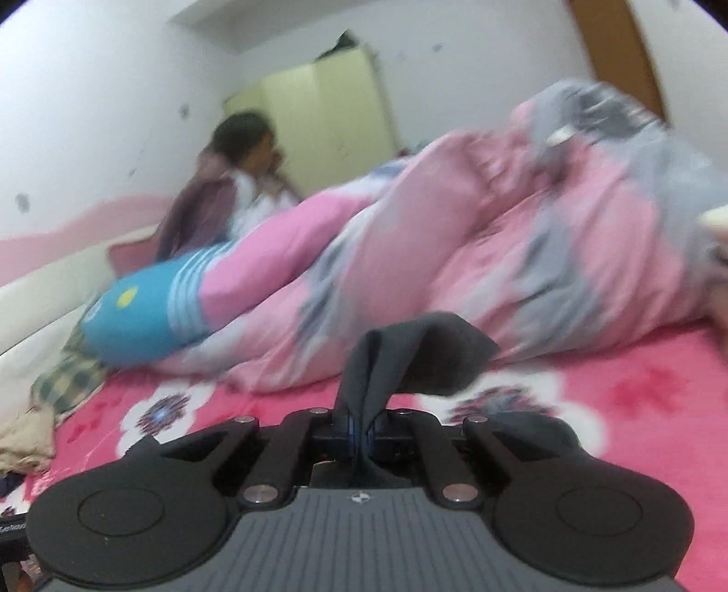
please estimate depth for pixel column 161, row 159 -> 145.4 cm
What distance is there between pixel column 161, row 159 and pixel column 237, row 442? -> 187.0 cm
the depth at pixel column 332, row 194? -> 65.2 cm
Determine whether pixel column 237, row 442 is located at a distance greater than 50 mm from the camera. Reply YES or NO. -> YES
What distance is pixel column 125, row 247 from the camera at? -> 111.1 cm
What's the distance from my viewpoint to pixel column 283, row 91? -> 187.2 cm
